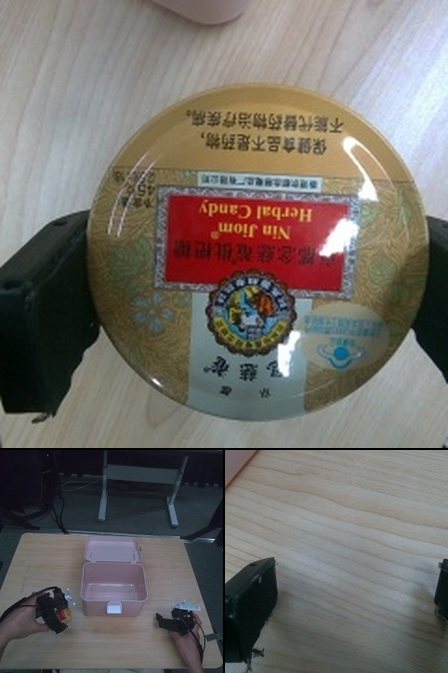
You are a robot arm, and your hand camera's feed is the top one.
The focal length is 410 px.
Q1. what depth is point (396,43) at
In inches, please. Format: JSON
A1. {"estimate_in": 6.8}

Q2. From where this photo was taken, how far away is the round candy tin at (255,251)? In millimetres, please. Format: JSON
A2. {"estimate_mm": 81}

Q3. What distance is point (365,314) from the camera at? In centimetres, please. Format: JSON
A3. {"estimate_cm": 8.3}

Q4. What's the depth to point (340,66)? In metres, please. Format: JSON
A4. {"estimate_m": 0.176}

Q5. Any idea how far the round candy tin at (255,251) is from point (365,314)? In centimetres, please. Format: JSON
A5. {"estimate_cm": 2.6}

